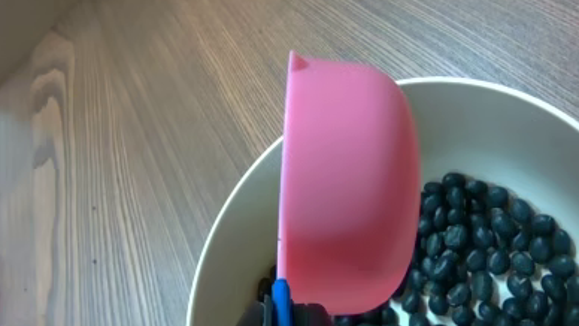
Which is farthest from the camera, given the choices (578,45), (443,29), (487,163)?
(443,29)

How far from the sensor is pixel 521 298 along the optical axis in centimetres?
18.9

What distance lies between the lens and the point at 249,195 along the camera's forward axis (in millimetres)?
228

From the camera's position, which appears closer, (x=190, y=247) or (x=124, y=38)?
(x=190, y=247)

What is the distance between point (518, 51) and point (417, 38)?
0.072m

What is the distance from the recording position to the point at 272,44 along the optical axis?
1.399 feet

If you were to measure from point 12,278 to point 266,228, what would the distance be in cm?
40.8

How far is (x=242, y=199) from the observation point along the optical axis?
0.743ft

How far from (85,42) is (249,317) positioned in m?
0.690

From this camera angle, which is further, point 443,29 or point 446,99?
point 443,29

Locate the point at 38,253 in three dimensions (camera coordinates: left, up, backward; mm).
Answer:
(263, -94, -506)

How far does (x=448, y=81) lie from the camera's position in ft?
0.601

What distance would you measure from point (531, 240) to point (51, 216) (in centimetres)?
48.3

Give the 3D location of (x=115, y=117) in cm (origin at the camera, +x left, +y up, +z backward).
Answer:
(19.3, 5.1, -53.4)

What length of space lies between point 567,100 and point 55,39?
0.742m

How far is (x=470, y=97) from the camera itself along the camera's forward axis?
182mm

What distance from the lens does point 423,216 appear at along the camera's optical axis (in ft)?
0.725

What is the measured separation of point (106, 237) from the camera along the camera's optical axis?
0.445m

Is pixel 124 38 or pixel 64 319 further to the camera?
pixel 124 38

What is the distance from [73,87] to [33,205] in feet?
0.556

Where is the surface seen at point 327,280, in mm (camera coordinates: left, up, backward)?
(-9, -29, -119)

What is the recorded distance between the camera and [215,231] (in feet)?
0.722

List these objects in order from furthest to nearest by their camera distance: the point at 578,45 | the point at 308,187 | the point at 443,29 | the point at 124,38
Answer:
the point at 124,38
the point at 443,29
the point at 578,45
the point at 308,187
